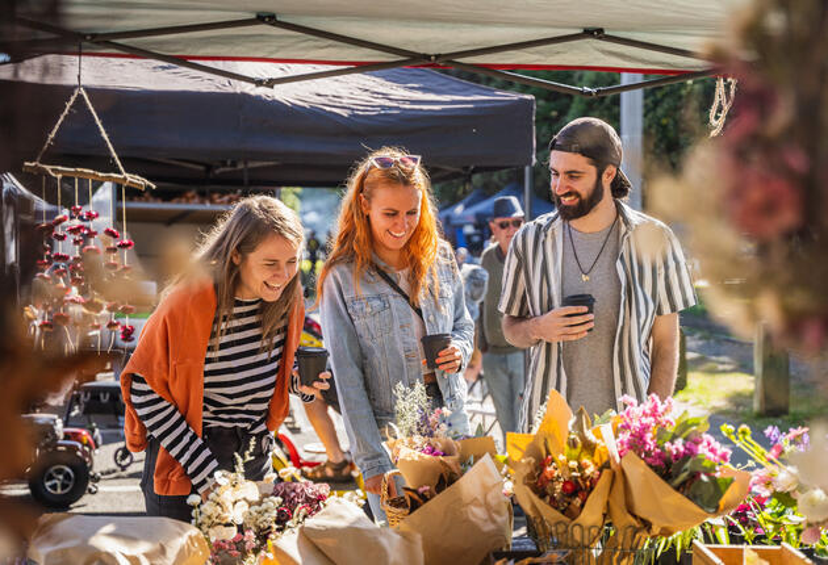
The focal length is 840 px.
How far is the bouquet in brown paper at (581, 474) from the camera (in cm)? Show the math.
Endpoints: (545, 402), (600, 540)
True span ≈ 27.2 cm
Span in the image = √((600 - 545)² + (540 - 402)²) = 149 px
Depth = focal length · true span / span in the image = 840 · 27.2 / 149 = 153.3 cm
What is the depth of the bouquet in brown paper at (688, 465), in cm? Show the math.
Endpoints: (622, 472), (749, 473)
True span ≈ 22.6 cm
Span in the image = √((749 - 622)² + (473 - 472)²) = 127 px
Depth = focal length · true span / span in the image = 840 · 22.6 / 127 = 149.5 cm
